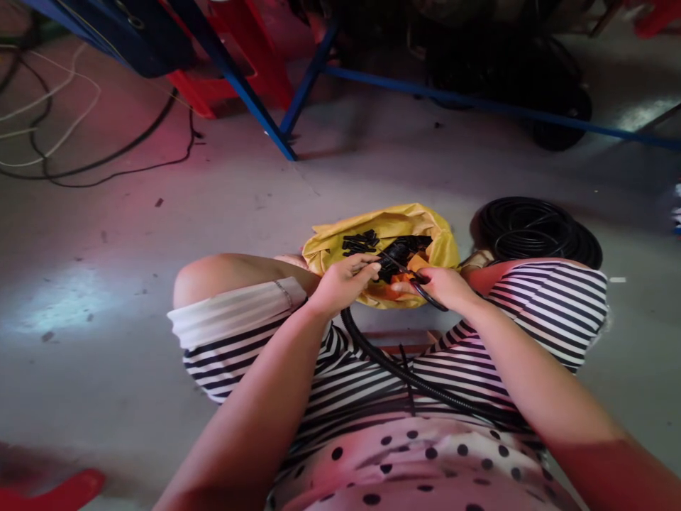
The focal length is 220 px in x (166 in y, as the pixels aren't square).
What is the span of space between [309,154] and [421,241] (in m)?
0.628

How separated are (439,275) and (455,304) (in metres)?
0.064

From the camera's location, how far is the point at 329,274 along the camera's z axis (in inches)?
13.19

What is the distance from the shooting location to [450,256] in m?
0.629

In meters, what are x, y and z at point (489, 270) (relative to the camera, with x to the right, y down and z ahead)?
(0.352, 0.048, 0.471)

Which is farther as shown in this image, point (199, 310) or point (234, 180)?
point (234, 180)

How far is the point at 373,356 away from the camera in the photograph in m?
0.315

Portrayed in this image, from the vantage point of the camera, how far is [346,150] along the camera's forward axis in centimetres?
91.4

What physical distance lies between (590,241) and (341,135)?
110.3 centimetres

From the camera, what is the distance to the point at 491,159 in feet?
2.608

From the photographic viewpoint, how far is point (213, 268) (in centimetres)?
35.9

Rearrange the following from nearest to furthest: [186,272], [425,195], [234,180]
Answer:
1. [186,272]
2. [425,195]
3. [234,180]

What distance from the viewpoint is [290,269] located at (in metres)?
0.458

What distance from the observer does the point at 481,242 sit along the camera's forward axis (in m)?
0.729

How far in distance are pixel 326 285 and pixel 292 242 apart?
632 mm

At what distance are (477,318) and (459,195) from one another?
735mm

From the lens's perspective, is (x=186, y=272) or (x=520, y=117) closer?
(x=186, y=272)

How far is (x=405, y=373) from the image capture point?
0.303 m

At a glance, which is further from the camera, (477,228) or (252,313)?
(477,228)

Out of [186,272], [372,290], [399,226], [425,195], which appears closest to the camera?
[186,272]

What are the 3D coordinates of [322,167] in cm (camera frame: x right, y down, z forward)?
(-6.5, -45.2, 92.4)

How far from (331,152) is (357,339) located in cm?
91.4

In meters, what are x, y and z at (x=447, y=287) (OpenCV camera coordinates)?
(0.159, 0.065, 0.313)
